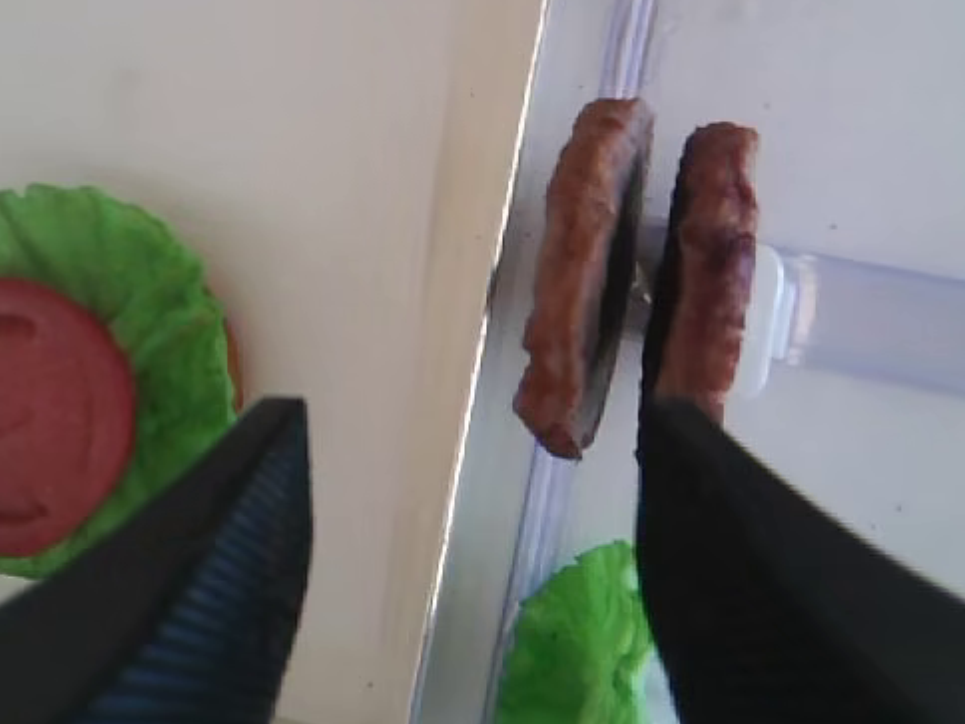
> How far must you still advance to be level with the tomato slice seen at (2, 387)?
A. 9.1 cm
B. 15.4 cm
B.
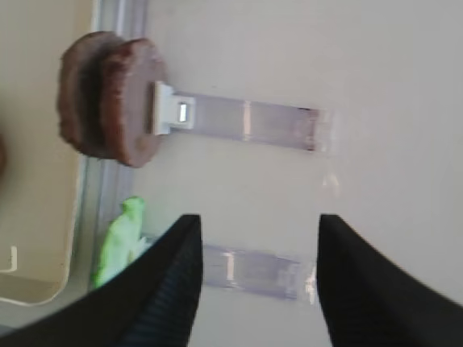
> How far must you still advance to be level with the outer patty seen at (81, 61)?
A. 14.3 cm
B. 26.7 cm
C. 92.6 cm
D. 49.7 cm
A.
